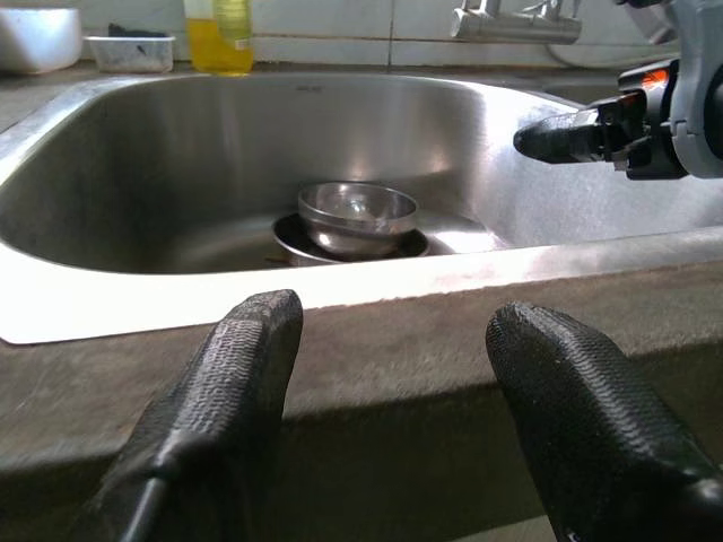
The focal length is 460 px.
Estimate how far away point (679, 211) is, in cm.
34.3
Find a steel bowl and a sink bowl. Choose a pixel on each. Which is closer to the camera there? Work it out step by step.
Steel bowl: pixel (340, 226), depth ~ 51.1 cm
Sink bowl: pixel (147, 186), depth ~ 44.3 cm
Compare the depths: 44.3 < 51.1
Closer to the camera: sink bowl
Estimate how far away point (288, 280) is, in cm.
14.4
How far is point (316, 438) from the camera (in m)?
0.102
